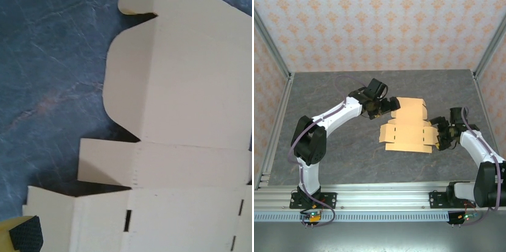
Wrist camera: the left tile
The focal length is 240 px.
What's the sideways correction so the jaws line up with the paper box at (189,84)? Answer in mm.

27 mm to the right.

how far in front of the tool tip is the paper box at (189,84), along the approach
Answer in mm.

147 mm.

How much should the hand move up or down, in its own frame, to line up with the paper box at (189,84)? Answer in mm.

23 mm up.

